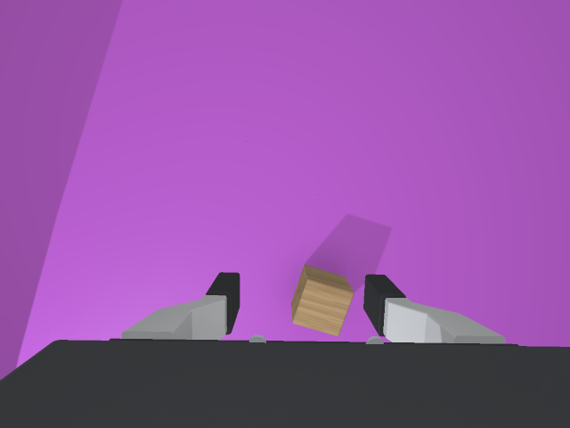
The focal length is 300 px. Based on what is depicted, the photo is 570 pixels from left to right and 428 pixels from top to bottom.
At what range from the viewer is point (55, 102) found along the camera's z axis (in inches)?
11.25

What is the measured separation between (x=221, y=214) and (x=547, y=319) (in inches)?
14.34

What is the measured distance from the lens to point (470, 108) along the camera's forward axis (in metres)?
0.289

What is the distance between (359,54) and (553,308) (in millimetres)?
333

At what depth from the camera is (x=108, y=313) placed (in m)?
0.315

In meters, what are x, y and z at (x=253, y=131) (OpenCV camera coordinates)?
(-0.031, -0.080, 0.291)

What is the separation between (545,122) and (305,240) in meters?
0.262

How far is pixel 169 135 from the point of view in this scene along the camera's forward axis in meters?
0.291

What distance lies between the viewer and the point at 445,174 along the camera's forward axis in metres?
0.298

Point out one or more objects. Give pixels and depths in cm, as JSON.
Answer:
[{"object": "block", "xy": [321, 300], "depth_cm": 26.8}]

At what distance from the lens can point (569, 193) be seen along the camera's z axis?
11.86 inches

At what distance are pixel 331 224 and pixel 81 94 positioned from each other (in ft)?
0.897

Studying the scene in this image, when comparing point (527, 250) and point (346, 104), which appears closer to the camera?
point (346, 104)

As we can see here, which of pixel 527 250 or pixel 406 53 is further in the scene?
pixel 527 250

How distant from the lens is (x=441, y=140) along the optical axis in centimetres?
29.3

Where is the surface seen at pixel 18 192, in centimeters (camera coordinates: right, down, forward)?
(-26.6, -2.2, 29.7)

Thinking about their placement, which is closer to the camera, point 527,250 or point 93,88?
point 93,88

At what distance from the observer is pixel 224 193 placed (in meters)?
0.299
